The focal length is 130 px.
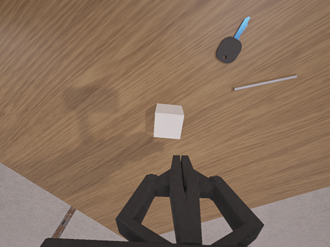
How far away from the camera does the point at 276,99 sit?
7.01 inches

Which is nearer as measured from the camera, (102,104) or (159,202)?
(102,104)

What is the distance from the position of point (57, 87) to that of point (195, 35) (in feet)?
0.62

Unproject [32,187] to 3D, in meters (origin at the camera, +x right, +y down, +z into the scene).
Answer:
(-1.398, 0.679, 1.375)

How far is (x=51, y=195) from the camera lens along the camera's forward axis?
1.43 meters

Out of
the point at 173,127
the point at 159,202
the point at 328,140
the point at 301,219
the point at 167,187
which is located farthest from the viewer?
the point at 301,219

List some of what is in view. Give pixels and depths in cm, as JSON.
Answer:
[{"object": "key", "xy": [231, 45], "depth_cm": 14.7}, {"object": "block", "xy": [168, 121], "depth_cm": 15.8}]

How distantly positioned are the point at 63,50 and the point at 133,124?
12.3 centimetres

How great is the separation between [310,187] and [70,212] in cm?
154.5

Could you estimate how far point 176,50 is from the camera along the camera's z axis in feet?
0.50

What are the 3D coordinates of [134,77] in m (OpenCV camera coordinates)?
(-0.039, -0.060, 0.168)

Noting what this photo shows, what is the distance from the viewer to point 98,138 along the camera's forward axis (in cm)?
21.5

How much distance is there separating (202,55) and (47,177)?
1.171 ft

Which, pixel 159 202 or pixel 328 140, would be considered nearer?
pixel 328 140

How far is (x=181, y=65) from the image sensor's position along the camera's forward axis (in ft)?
0.53

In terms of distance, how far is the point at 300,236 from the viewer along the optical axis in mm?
1754

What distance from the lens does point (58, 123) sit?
203 mm

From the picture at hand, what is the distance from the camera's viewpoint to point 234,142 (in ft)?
0.70
